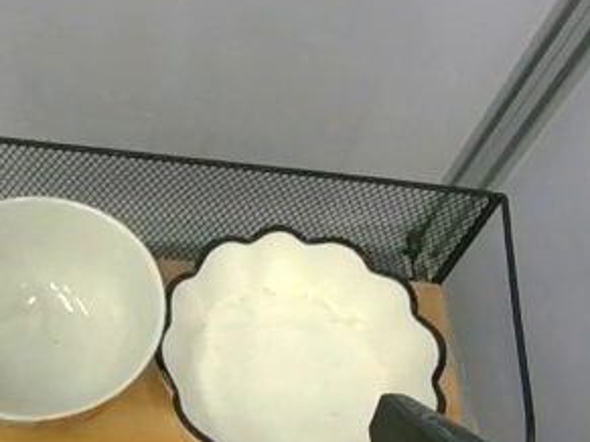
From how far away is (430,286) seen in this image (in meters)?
0.476

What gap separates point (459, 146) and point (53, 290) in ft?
1.206

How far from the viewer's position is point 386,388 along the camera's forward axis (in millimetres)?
416

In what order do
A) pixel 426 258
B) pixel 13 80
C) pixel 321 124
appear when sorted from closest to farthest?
pixel 426 258 → pixel 13 80 → pixel 321 124

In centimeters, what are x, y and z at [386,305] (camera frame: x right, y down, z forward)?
(4.6, 4.4, 42.2)

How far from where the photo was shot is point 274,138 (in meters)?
0.611

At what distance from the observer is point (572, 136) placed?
55.8 centimetres

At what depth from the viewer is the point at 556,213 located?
0.571 m

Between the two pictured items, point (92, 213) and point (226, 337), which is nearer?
point (92, 213)

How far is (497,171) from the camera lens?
2.076ft

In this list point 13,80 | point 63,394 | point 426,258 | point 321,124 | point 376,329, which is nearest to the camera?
point 63,394

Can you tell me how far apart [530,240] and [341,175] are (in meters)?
0.250

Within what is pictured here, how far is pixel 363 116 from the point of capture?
60.5cm

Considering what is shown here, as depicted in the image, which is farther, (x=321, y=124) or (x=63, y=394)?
(x=321, y=124)

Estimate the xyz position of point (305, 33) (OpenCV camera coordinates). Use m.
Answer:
(0.005, -0.120, 0.536)

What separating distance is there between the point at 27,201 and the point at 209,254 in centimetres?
9.4

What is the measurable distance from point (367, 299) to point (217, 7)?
0.694 ft

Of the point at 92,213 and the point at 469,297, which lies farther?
the point at 469,297

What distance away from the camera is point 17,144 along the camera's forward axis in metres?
0.368

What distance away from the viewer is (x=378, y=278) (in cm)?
42.1

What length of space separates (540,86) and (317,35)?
152 mm

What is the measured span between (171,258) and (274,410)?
108 mm

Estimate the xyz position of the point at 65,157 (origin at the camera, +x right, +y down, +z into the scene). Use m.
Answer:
(-0.111, -0.031, 0.377)
